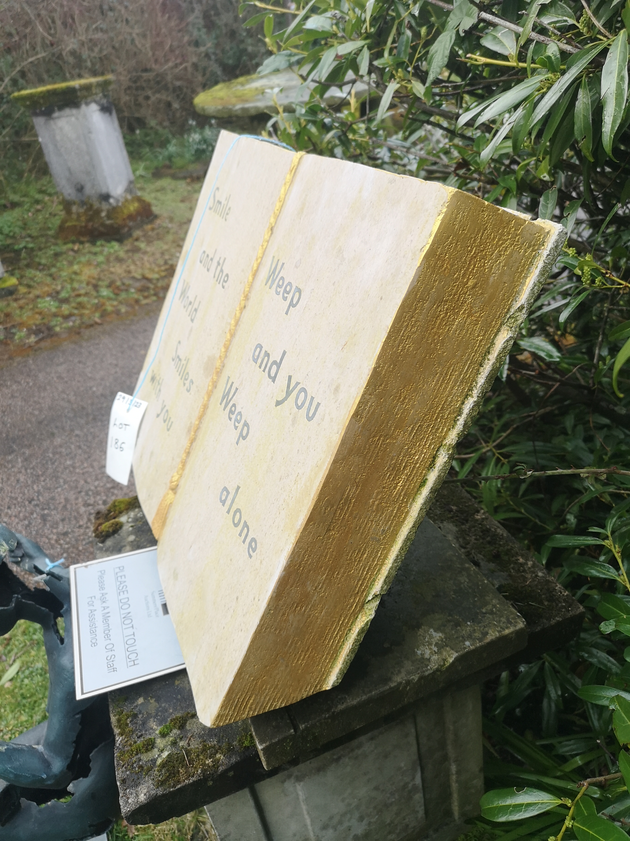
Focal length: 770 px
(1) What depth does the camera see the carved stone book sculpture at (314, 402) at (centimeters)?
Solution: Roughly 63.9 cm.
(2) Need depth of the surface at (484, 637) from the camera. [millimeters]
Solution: The surface at (484, 637) sits about 759 mm away.
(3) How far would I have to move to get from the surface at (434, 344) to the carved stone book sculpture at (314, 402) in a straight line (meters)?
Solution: That's roughly 0.112 m.
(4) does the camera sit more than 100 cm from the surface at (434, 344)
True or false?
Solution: False.
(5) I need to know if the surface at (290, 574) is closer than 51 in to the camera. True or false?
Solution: True.
